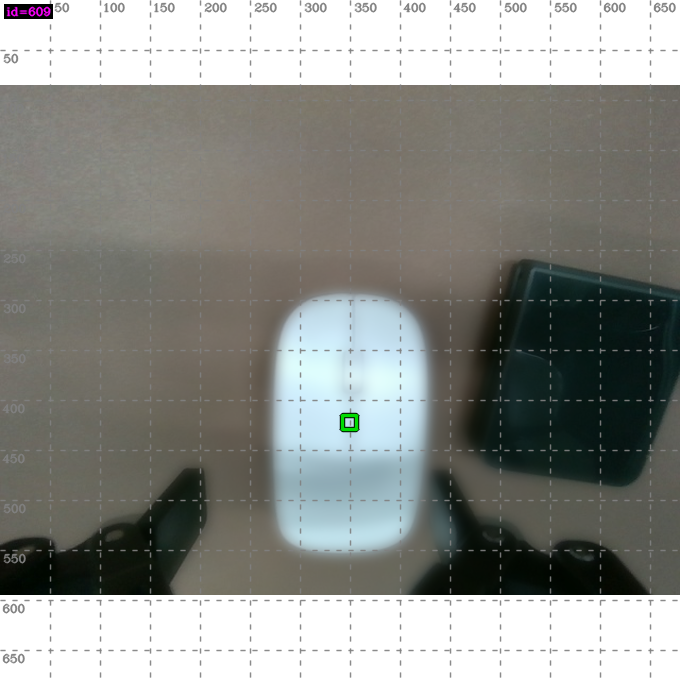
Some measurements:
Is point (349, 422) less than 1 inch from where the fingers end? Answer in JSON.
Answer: {"value": false}
